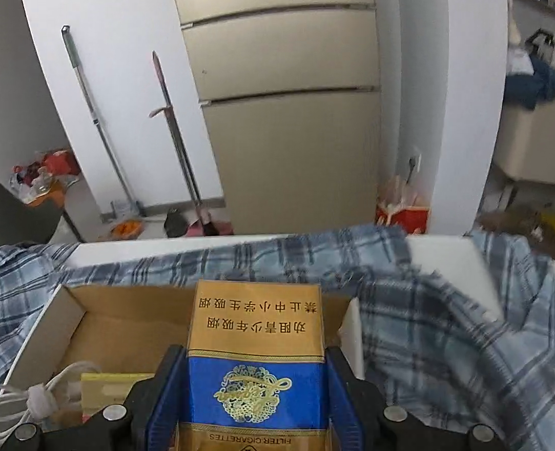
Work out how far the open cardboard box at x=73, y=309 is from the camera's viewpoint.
9.0in
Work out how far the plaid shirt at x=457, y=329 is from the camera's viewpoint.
7.0in
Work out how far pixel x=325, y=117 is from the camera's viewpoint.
34.5in
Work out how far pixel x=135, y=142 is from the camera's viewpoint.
57.5in
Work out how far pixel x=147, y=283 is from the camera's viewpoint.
10.6in
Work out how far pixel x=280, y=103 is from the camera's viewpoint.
33.7in
